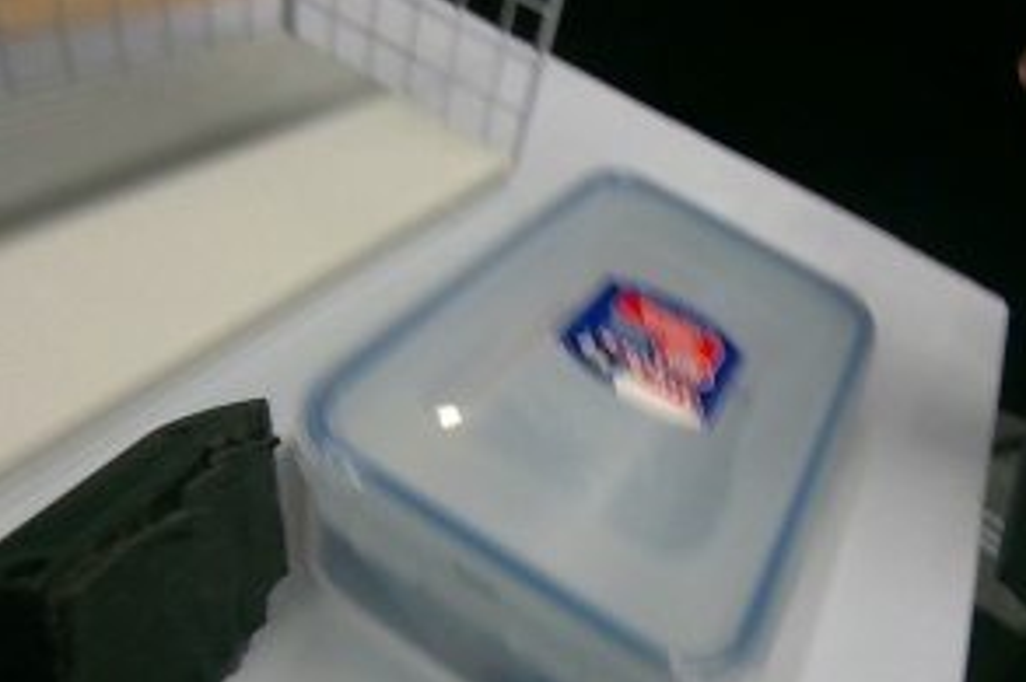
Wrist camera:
est. distance the container located at 569,445 to the label located at 646,344:
5.0 centimetres
viewer distance to the label located at 646,344:
22.7 centimetres
the container located at 569,445 width:
12.1 centimetres
